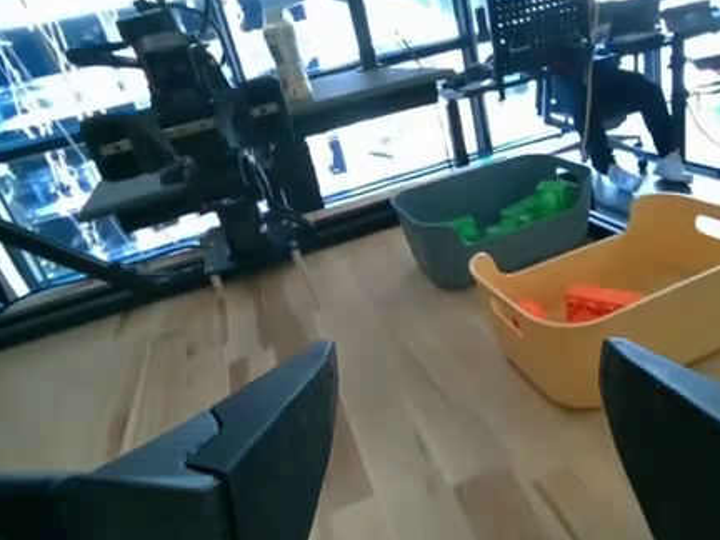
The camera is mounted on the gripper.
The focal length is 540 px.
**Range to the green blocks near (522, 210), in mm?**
Roughly 622 mm from the viewpoint.

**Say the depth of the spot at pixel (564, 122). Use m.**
It's 2.963 m away.

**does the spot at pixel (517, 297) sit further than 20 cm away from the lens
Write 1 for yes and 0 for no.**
1

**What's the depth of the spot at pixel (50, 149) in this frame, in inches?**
Depth: 120.1 in.

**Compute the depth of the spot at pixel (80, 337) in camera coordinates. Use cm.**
Approximately 68.3 cm.

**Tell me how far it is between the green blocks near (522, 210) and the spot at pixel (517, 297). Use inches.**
Roughly 8.2 in in a straight line.

